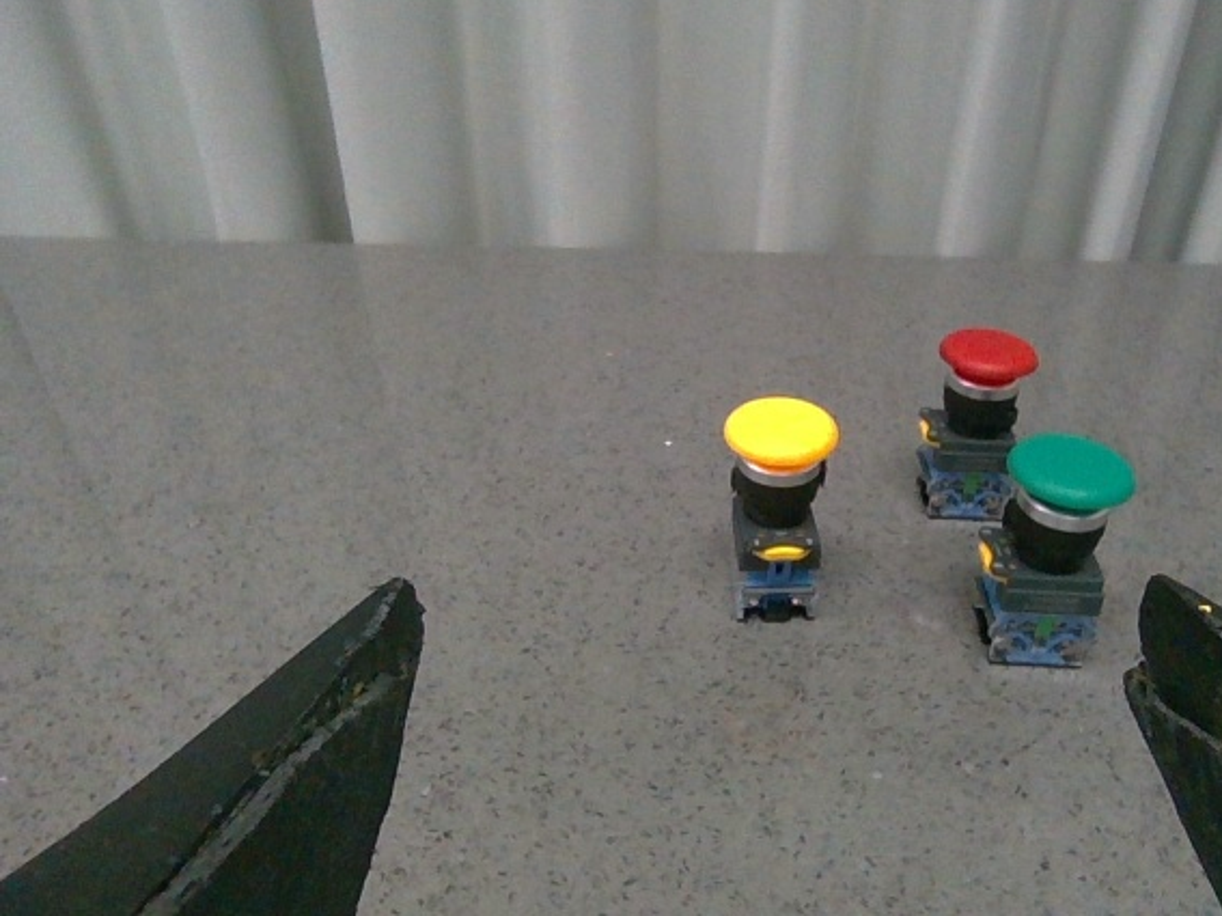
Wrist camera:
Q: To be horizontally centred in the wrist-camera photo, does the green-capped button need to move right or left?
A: left
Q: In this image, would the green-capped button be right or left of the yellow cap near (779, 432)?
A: right
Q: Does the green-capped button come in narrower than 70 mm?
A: yes
